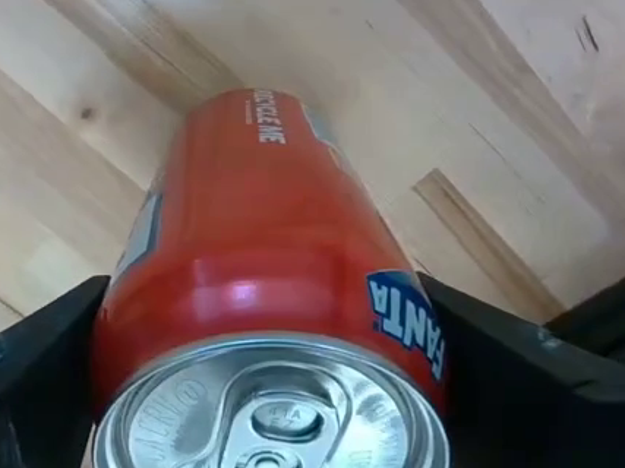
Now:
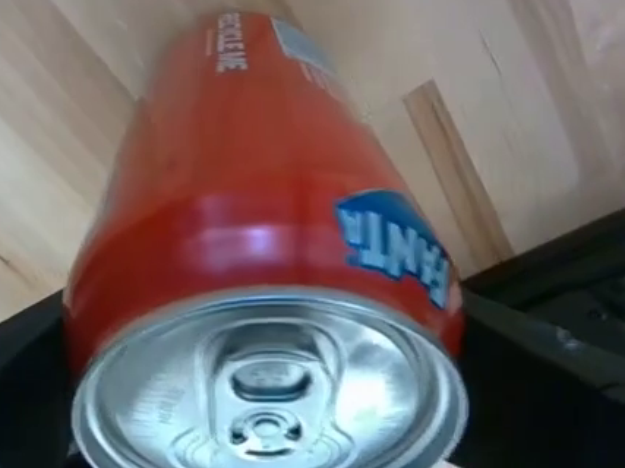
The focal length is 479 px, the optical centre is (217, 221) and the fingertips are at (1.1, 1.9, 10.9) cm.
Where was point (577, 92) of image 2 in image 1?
[580, 158]
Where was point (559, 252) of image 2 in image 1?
[616, 301]
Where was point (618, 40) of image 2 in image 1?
[605, 107]
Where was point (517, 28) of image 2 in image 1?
[504, 115]
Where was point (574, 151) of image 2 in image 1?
[595, 207]
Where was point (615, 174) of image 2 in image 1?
out of view
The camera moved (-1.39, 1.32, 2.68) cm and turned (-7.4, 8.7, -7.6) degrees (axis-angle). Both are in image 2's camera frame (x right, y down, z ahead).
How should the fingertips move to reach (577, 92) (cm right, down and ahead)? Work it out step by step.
In image 1: (580, 158)
Lens distortion: small
Corrected for the turn = (580, 158) rotated by (7.4, -8.7, 7.6) degrees = (490, 144)
Shift in x = 490 - 577 = -87 px
Pixels from centre = 490 - 217 = 273 px
Depth = (focal length * move right - pixels from centre * move ahead) / shift = (479 * (-1.39) - 273 * 2.68) / (-87) = (-665.81 - 731.64) / (-87) = -1397.45 / (-87) = 16.1 cm
Right of the camera: about 12.3 cm
Down from the camera: about -4.4 cm
From the fingertips = (right, down, depth) - fingertips = (12.3, -4.4, 16.1) - (1.1, 1.9, 10.9) = (11.2, -6.3, 5.2) cm
Would the fingertips close on that exact spot? no
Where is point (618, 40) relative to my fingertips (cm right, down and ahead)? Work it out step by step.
In image 1: (605, 107)
Lens distortion: small
Corrected for the turn = (605, 107) rotated by (7.4, -8.7, 7.6) degrees = (521, 100)
Shift in x = 521 - 618 = -97 px
Pixels from centre = 521 - 217 = 304 px
Depth = (focal length * move right - pixels from centre * move ahead) / shift = (479 * (-1.39) - 304 * 2.68) / (-97) = (-665.81 - 814.72) / (-97) = -1480.53 / (-97) = 15.3 cm
Right of the camera: about 13.0 cm
Down from the camera: about -5.9 cm
From the fingertips = (right, down, depth) - fingertips = (13.0, -5.9, 15.3) - (1.1, 1.9, 10.9) = (11.9, -7.8, 4.4) cm
Would the fingertips close on that exact spot? no
